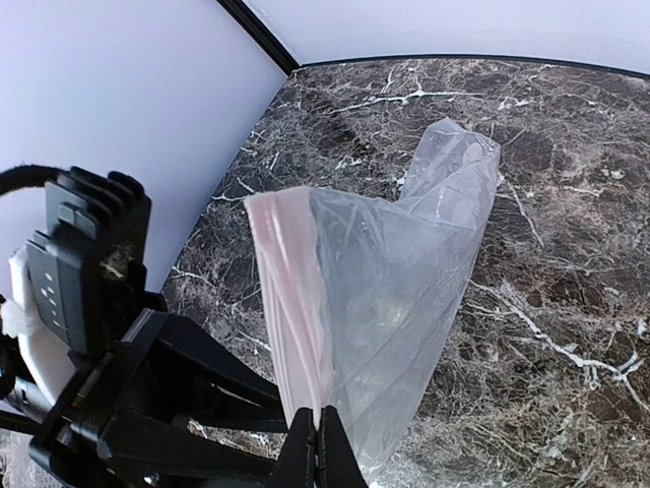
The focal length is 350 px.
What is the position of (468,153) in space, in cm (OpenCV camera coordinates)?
(18.6, -11.1, 38.5)

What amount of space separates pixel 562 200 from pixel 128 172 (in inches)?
27.07

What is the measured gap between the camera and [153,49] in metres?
0.549

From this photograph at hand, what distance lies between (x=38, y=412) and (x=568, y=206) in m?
0.451

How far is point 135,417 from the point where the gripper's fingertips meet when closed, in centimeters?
6.5

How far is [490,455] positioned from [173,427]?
0.930 ft

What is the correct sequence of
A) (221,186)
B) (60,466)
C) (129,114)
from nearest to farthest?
(60,466) → (129,114) → (221,186)

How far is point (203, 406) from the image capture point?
15.1 cm

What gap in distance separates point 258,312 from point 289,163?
10.08 inches

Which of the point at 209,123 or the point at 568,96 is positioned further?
the point at 209,123

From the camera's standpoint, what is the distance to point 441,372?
1.018ft

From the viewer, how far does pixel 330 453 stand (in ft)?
0.222

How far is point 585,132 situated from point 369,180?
11.55 inches

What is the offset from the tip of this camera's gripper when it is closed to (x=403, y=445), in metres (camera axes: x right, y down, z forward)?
(0.086, 0.146, 0.203)

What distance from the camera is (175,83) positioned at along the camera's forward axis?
0.603 m

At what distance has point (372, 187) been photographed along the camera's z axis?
0.457 m

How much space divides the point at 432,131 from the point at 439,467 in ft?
1.302

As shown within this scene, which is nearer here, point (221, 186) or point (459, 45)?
point (459, 45)

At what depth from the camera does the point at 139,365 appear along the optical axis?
0.119 meters

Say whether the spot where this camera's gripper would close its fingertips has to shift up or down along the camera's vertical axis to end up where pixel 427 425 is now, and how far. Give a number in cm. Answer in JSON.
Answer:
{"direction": "down", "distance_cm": 12.3}

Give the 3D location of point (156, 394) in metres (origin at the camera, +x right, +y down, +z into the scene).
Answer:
(-0.071, 0.067, 0.135)

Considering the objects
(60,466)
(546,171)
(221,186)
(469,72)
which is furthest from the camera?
(221,186)

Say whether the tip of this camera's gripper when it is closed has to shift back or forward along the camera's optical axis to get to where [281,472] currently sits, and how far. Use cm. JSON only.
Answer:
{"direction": "back", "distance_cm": 3.2}

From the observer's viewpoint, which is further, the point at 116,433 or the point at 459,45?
the point at 459,45

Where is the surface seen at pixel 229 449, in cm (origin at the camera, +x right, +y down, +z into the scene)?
(-3.1, 7.3, 10.6)

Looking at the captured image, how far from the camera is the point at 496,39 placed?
419 mm

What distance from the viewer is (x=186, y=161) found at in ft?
2.185
